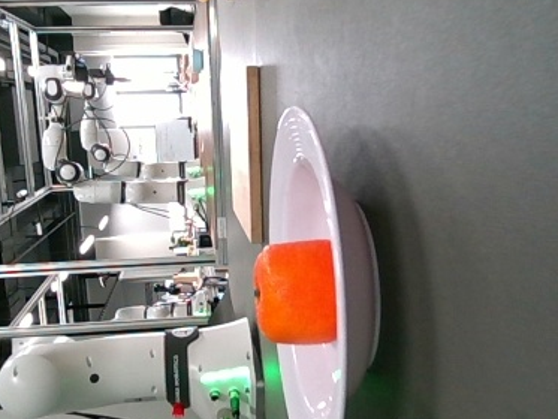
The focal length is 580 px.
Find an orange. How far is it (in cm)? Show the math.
Position in the image: (295, 283)
Edge pixels: (291, 243), (299, 343)
Size in pixels = √((299 - 291)² + (343 - 243)²) = 100 px
Actual size ≈ 5.9 cm
Depth = focal length × actual size / size in pixels = 580 × 5.9 / 100 = 34.2 cm
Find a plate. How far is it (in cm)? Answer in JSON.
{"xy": [311, 208], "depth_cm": 39.5}
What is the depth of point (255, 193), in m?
0.781
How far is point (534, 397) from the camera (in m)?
0.171
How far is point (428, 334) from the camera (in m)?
0.248
